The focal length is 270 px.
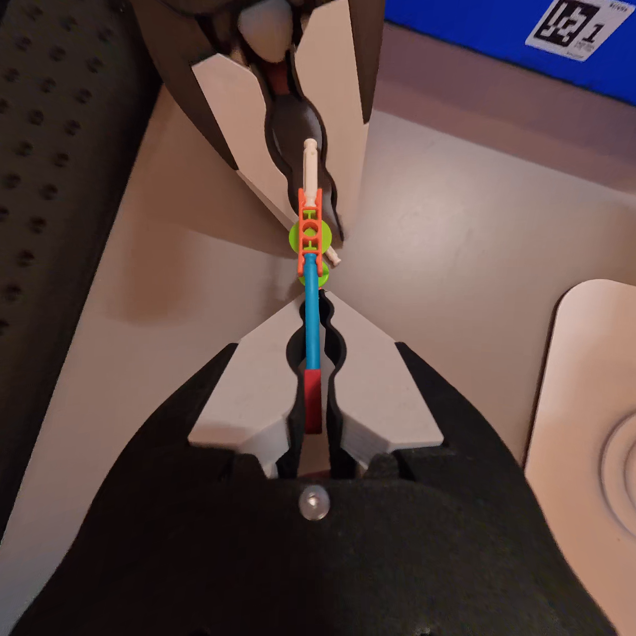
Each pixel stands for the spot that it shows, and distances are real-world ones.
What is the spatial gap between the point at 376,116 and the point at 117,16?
177mm

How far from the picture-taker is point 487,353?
0.178 meters

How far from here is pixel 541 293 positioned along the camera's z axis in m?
0.181

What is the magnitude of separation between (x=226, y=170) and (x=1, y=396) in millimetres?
195

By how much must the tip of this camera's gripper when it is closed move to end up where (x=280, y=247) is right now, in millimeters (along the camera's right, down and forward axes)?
(-26, -33, 30)

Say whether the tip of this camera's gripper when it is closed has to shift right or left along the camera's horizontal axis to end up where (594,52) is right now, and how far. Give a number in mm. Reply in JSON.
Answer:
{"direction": "right", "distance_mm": 173}

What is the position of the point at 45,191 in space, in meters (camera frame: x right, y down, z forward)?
(-0.166, -0.077, 0.163)

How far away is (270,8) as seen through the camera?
108mm

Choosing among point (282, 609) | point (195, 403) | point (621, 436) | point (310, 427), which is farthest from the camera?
point (621, 436)

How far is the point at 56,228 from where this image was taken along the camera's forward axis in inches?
6.38

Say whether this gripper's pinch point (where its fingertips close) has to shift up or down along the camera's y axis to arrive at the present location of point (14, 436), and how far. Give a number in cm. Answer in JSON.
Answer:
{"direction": "down", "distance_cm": 8.7}

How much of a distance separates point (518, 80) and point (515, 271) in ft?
0.453

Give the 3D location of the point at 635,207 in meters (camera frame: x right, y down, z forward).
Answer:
(0.219, -0.076, 0.184)

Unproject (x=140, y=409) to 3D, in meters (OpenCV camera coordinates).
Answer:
(-0.116, 0.060, 0.175)

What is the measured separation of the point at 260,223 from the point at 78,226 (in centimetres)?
11.2

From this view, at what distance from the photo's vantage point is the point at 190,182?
0.185 metres

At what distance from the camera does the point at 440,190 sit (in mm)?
185

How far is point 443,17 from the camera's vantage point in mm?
178

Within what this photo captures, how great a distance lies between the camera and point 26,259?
0.526 feet

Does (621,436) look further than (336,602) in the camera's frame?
Yes

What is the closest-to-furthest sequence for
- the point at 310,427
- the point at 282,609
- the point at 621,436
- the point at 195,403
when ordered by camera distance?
the point at 282,609 → the point at 195,403 → the point at 310,427 → the point at 621,436

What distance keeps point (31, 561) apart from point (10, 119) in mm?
276

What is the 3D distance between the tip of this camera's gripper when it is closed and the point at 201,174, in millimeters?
123

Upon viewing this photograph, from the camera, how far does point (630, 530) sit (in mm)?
162

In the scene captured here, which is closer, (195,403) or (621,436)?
(195,403)

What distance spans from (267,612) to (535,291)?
0.718 feet
